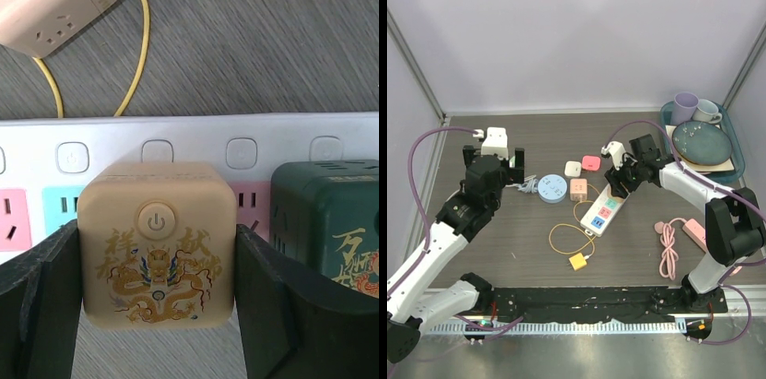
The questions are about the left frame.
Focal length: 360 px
Distance from the claw tips to the beige cube plug at (155, 252) is estimated at 2.4 cm.
Measured left/right from the fingertips, the pink cube at (27, 4) sits 5.3 cm to the left.
The along-axis distance from the fingertips to the white power strip at (9, 151) works out to 4.4 cm.
Laterally, the dark green dragon cube at (369, 225) lies away from the gripper tips by 7.2 cm to the right.
Measured along the approach axis, the fingertips are short of the pink cube at (27, 4) by 6.4 cm.
Laterally, the white power strip at (9, 151) lies away from the gripper tips by 7.5 cm to the left.
